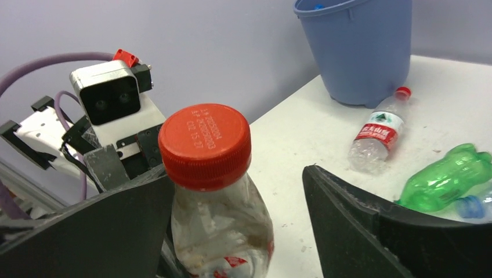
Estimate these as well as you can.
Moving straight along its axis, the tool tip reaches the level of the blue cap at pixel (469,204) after 0.074 meters.
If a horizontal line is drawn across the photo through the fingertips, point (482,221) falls below it.
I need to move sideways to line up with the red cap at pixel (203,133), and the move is 0.014 meters to the left.
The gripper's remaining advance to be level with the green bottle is 0.109 meters.
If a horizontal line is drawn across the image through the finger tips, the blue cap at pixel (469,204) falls below it.
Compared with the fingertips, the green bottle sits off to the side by 0.305 meters to the right.
